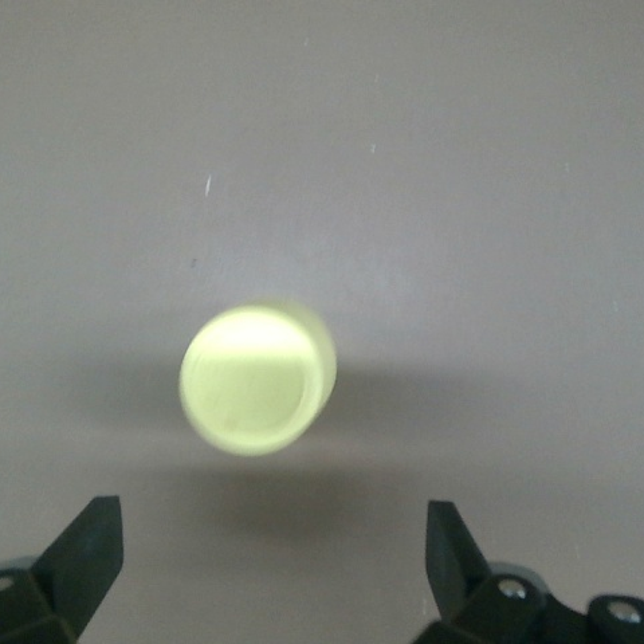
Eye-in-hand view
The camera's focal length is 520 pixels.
gripper lateral delta to the yellow cup at (x=258, y=374) (mm; use signs: + is right): -10
required vertical fingertip shift to the yellow cup at (x=258, y=374), wrist frame (mm; use signs: + is down): -36
the yellow cup at (x=258, y=374) camera range (mm): 196
